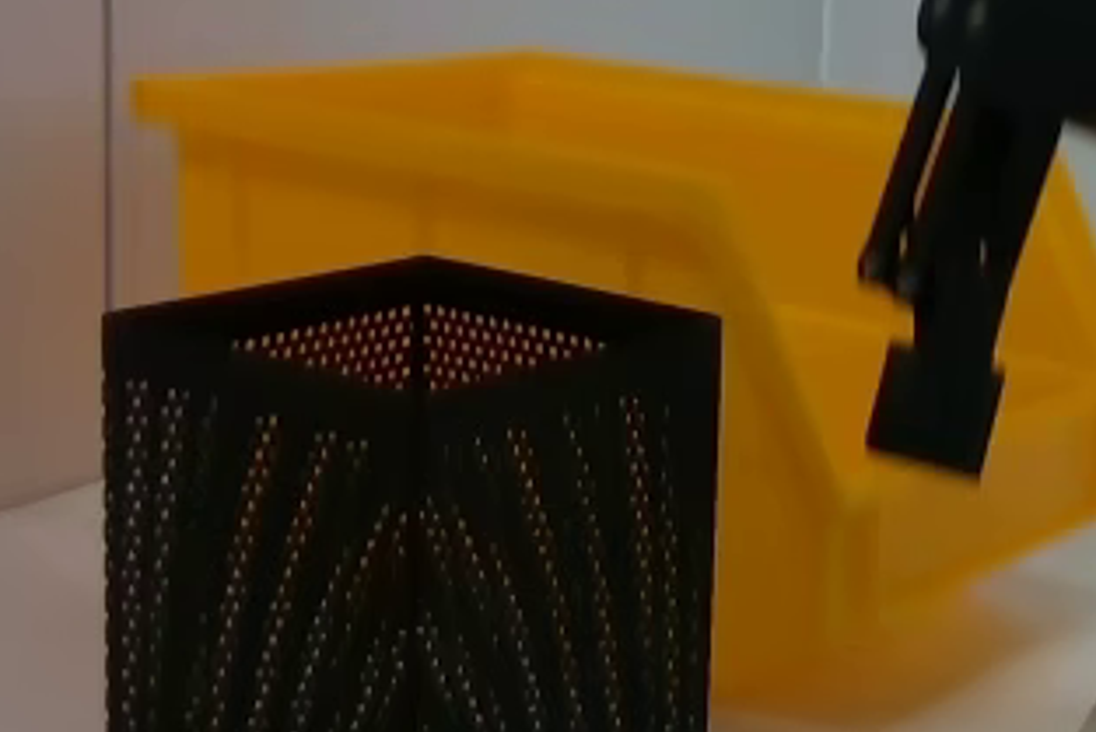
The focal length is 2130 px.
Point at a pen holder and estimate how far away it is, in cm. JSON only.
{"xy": [414, 492], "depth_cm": 30.3}
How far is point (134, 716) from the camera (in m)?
0.346
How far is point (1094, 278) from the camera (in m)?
0.528
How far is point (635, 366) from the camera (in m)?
0.334
